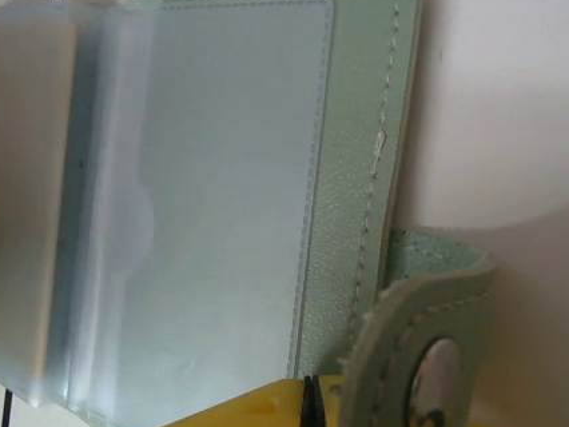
How far off is the spot at pixel (355, 111) from whoever took this picture, in centimeters? Number only. -> 8.9
Compute the depth of the spot at pixel (221, 208) in camera coordinates. Report lengths in centimeters. Number only. -> 10.4
Tell me the distance between the spot at pixel (202, 286) and the spot at pixel (358, 199). Report lengths in centimeters. Number only. -> 3.8
Say which is nearer to the lens: the spot at pixel (6, 406) or the spot at pixel (358, 199). -> spot at pixel (358, 199)
What is the distance between the camera and the spot at pixel (277, 270), in centimeters? Number only. -> 9.7
The spot at pixel (199, 204) from the spot at pixel (6, 406), distance, in centimeters? Number only. -> 10.2
